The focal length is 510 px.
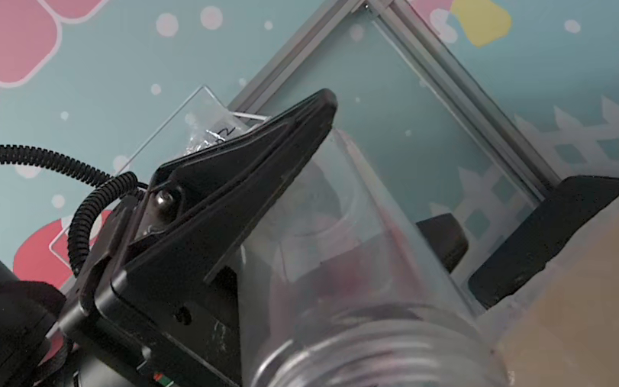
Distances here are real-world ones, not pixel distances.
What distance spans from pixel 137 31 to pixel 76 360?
1.593 ft

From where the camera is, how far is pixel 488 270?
0.693 m

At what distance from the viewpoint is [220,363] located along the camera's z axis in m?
0.170

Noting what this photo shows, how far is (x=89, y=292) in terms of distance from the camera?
0.548 ft

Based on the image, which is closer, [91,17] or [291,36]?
[91,17]

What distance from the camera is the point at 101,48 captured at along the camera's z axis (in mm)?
580

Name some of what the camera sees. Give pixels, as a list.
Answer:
- clear jar [362, 311]

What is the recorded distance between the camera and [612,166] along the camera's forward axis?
0.670 m

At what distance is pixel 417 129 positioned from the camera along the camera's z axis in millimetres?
720

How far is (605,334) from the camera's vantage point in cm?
26.0

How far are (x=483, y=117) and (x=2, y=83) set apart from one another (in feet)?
1.985

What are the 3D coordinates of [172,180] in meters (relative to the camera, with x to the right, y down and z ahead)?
(-0.052, -0.005, 0.182)

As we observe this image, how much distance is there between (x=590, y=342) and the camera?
10.24 inches

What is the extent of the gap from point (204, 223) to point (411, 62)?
60.1cm

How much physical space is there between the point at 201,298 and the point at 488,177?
2.122 ft

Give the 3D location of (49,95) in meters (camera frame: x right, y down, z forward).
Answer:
(-0.312, -0.110, 0.559)

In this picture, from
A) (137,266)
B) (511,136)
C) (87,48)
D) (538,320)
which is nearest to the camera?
(137,266)

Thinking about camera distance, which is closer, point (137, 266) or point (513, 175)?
point (137, 266)
